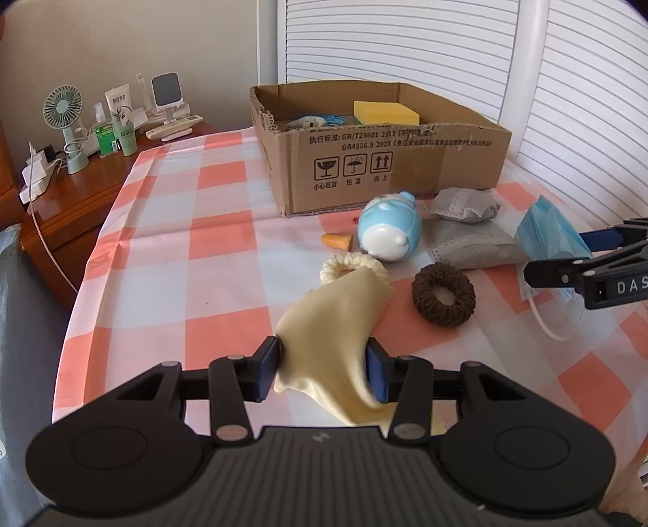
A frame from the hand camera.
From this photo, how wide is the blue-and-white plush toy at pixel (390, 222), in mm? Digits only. 43
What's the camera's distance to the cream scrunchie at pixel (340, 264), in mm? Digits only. 195
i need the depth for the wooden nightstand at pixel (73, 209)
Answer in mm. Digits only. 378
